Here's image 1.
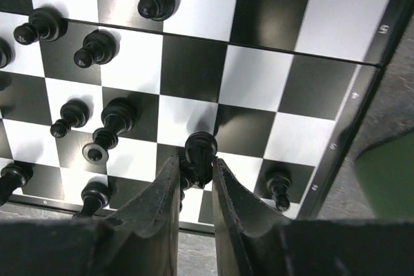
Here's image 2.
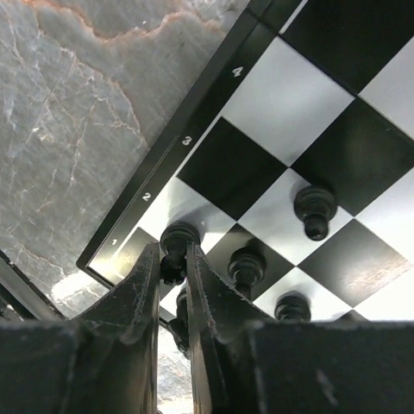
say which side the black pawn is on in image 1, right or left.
Left
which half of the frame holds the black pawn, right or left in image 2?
Right
